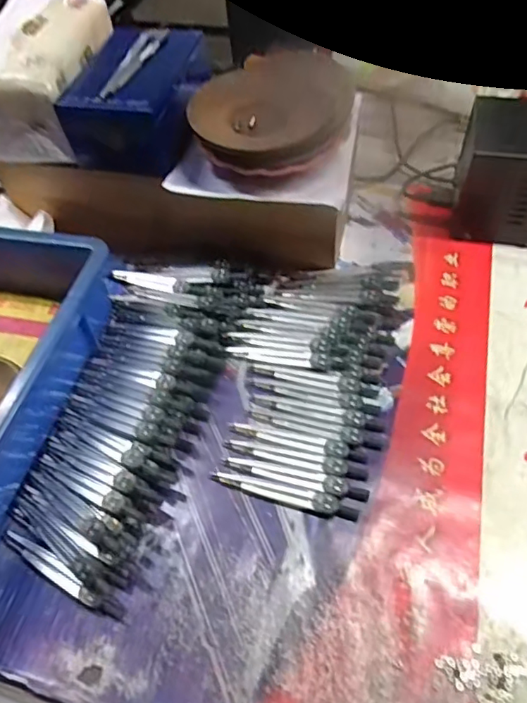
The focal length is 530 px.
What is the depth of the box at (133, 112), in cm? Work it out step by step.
Edges: (199, 32), (79, 165)
Physical size ≈ 16.4 cm
Apparent size = sqrt((199 - 79)^2 + (165 - 32)^2) = 179 px
Depth = focal length * physical size / apparent size = 530 * 16.4 / 179 = 48.6 cm
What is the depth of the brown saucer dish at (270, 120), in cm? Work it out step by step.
Edges: (186, 111), (352, 111)
Physical size ≈ 14.5 cm
Apparent size = 352 - 186 = 166 px
Depth = focal length * physical size / apparent size = 530 * 14.5 / 166 = 46.3 cm
